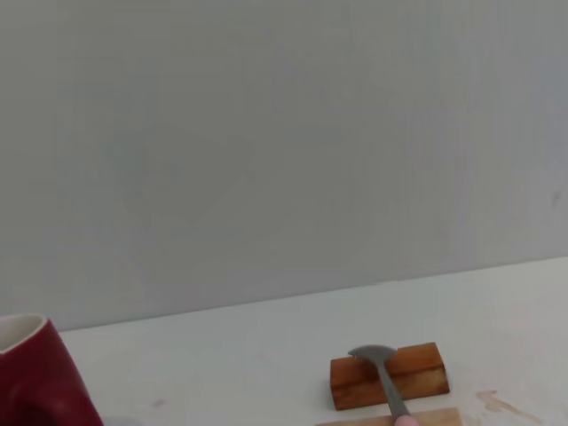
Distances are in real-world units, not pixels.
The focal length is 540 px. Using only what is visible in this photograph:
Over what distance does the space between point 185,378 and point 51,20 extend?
304 millimetres

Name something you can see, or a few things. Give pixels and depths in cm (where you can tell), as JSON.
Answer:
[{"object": "pale block", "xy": [388, 420]}, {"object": "cup", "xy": [40, 377], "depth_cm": 24.8}, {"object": "dark block", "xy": [390, 375], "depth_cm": 28.9}]

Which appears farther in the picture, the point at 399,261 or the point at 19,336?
the point at 399,261

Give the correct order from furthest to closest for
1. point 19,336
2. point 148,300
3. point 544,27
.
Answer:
point 148,300 > point 544,27 > point 19,336

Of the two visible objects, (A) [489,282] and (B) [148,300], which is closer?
(A) [489,282]

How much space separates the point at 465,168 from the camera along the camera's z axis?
0.430 m

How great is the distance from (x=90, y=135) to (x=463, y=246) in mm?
331

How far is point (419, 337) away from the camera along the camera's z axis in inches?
13.99

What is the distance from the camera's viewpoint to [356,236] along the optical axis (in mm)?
459

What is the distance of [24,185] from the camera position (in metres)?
0.491

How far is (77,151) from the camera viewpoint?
472 millimetres

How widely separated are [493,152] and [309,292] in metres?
0.193

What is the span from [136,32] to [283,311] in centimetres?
25.8

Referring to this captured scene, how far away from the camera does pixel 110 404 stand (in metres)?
0.362

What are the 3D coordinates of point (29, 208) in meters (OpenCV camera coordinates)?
(-0.238, -0.006, 0.497)

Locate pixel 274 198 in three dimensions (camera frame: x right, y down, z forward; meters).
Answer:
(-0.013, -0.014, 0.459)

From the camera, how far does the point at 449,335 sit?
350 mm

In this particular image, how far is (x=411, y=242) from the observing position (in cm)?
45.4
